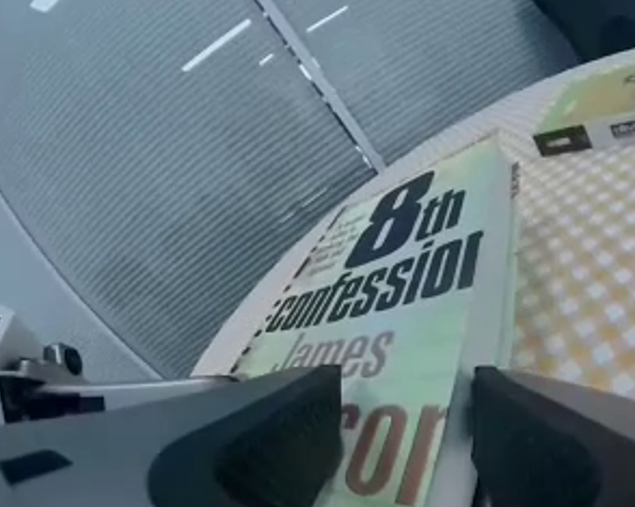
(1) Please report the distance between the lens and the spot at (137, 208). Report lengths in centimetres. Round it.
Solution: 98 centimetres
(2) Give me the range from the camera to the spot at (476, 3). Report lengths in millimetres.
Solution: 741 millimetres
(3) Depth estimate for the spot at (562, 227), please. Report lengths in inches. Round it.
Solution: 8 inches
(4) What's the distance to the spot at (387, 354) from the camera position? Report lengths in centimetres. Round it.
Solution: 12 centimetres
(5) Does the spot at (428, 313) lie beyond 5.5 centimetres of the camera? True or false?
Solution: true
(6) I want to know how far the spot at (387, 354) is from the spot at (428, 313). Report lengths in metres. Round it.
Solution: 0.02 metres
